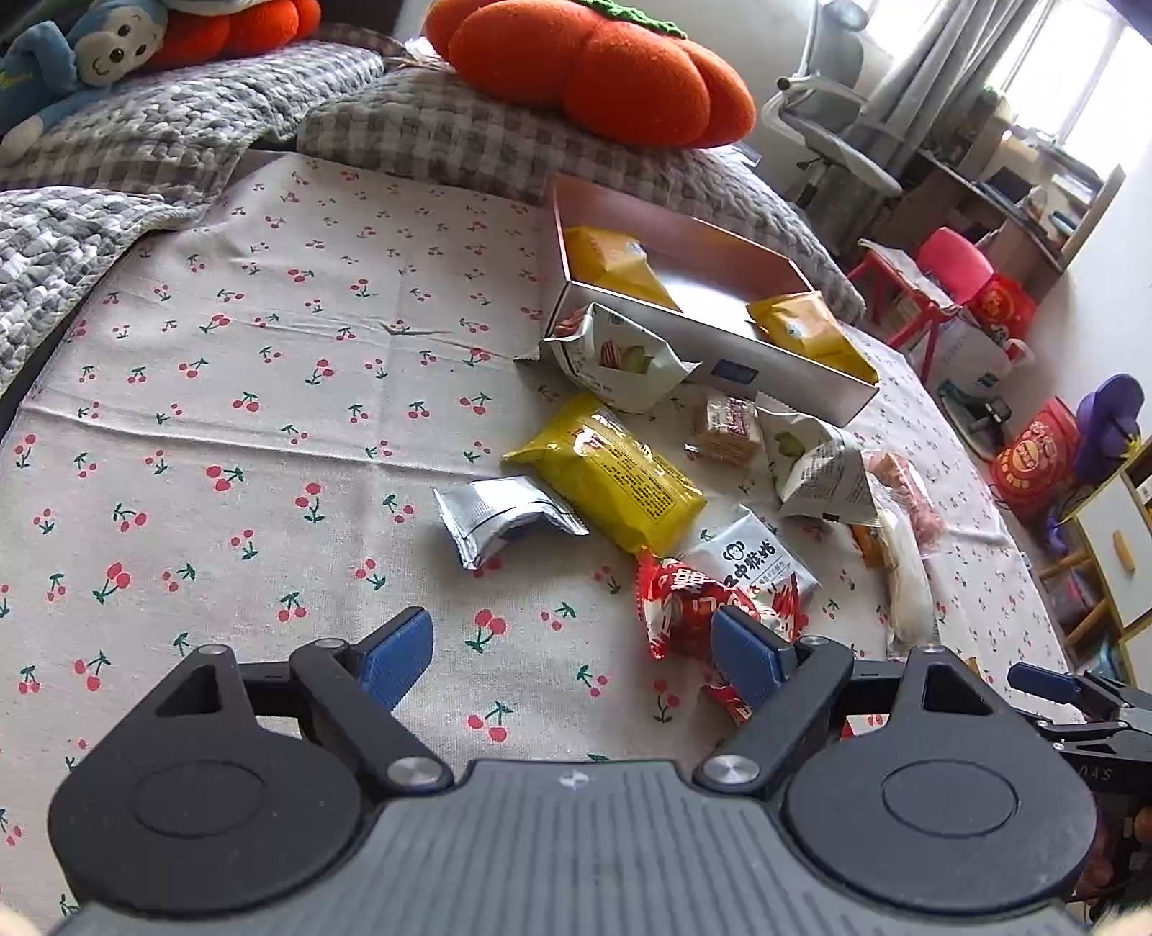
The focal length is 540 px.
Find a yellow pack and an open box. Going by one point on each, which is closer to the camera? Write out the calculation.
Yellow pack: at (613, 472), depth ≈ 23.1 cm
Open box: at (784, 371), depth ≈ 32.4 cm
Comparison: 23.1 < 32.4
Closer: yellow pack
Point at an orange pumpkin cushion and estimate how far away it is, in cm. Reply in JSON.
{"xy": [597, 65], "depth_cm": 34.4}
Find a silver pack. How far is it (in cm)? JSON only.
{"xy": [497, 515], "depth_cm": 20.3}
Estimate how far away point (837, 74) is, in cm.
136.2
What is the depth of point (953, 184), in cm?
158.5
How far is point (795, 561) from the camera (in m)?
0.25
